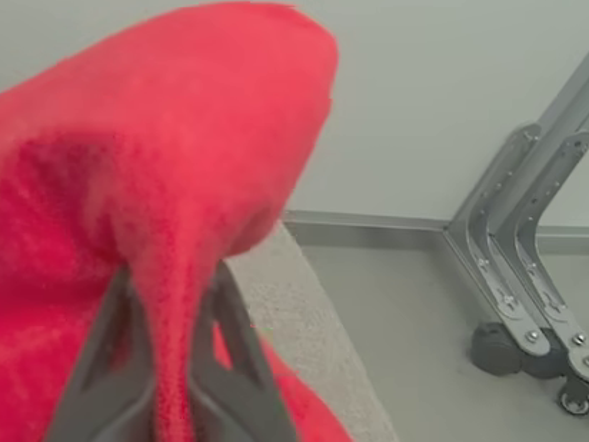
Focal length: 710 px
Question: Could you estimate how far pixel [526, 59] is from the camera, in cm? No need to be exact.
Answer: 80 centimeters

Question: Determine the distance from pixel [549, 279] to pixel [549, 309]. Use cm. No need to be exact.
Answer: 5 centimeters

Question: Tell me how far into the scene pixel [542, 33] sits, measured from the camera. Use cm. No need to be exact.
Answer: 78 centimeters

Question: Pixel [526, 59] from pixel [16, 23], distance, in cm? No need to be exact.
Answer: 53 centimeters

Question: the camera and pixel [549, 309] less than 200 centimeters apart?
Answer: yep

